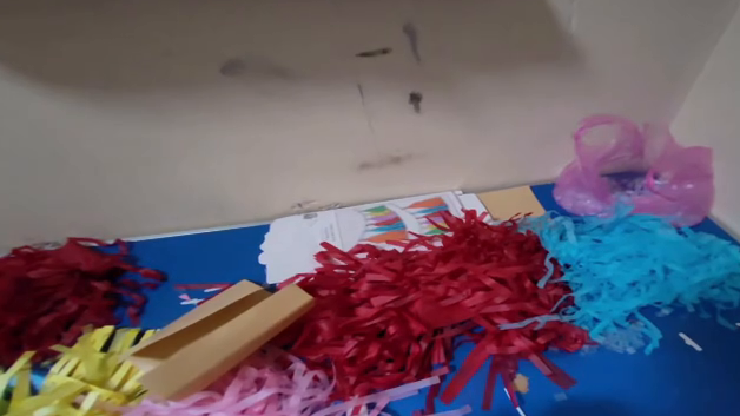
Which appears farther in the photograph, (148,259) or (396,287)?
(148,259)

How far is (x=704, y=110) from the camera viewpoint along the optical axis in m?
0.494

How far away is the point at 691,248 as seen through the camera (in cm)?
38.1

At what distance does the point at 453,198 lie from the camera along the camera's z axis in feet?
2.132

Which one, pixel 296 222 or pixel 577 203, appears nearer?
pixel 577 203

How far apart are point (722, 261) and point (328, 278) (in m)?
0.502

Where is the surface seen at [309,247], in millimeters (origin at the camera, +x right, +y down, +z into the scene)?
(-88, 82, 606)

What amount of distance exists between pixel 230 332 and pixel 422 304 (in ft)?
0.668

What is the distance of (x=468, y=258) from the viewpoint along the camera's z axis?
47.0 centimetres

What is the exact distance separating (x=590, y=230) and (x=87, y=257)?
726mm

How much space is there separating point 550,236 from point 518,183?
0.680 ft

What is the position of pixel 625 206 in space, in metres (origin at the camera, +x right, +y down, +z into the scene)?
(0.346, -0.009, 0.451)

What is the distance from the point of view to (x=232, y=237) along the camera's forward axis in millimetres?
664

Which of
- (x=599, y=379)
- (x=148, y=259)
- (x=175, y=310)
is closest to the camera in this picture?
(x=599, y=379)

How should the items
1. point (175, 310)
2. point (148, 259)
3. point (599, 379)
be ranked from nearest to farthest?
point (599, 379)
point (175, 310)
point (148, 259)

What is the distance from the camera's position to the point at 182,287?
589mm

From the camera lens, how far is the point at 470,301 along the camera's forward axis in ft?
1.353

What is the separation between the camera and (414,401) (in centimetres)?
35.9

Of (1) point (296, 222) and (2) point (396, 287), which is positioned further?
(1) point (296, 222)

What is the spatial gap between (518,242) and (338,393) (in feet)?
1.110

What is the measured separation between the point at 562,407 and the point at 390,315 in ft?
0.769

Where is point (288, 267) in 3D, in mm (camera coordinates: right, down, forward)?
(-114, 117, 579)

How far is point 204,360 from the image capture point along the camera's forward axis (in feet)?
1.247
